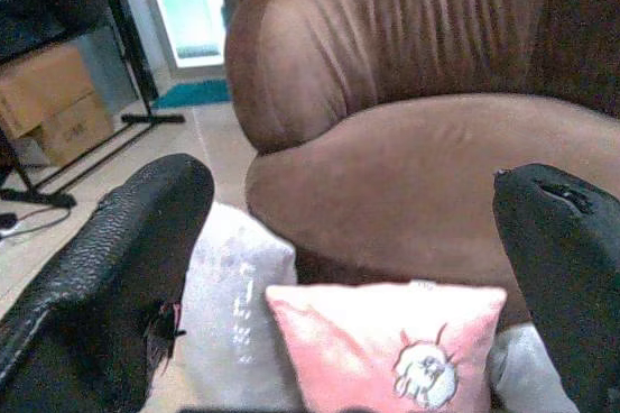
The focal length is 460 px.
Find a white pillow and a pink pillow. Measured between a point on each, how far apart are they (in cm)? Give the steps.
White pillow: at (233, 305), depth ~ 64.9 cm
Pink pillow: at (394, 349), depth ~ 53.9 cm
Gap in the image plane ~ 21.0 cm
Depth gap = 64.9 - 53.9 = 11.0 cm
Total distance = sqrt(gap in the image plane**2 + depth gap**2) = sqrt(21.0**2 + 11.0**2) = 23.7 cm
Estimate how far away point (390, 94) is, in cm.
103.2
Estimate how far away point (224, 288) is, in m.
0.66
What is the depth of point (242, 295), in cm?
63.8
